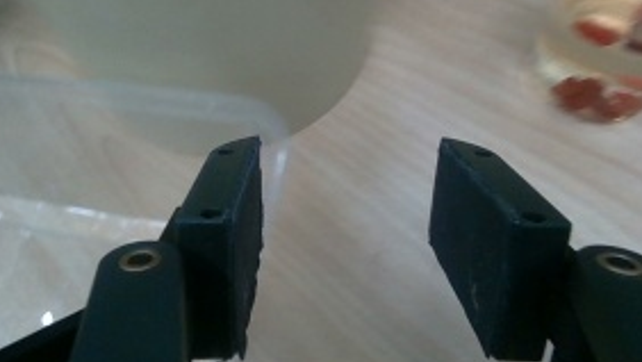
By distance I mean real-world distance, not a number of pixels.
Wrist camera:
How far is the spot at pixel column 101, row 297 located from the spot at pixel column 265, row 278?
approximately 0.120 meters

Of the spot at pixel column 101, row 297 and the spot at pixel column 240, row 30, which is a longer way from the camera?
the spot at pixel column 240, row 30

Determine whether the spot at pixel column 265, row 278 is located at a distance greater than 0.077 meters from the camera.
yes

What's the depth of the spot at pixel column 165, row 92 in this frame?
approximately 0.174 meters

